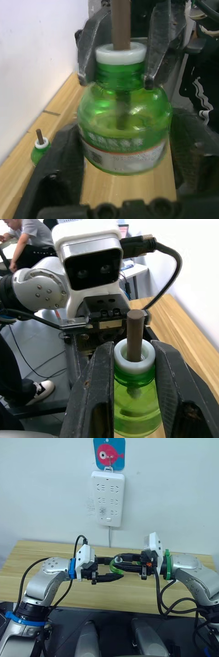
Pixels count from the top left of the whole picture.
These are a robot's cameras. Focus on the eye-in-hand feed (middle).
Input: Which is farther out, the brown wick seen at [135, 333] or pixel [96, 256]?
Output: pixel [96, 256]
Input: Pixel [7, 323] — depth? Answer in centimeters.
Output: 27.8
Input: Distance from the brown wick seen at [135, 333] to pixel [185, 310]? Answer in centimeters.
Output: 57.7
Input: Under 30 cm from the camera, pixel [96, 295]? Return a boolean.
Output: True
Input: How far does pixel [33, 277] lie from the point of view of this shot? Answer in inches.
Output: 8.3
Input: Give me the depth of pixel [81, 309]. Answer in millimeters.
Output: 154
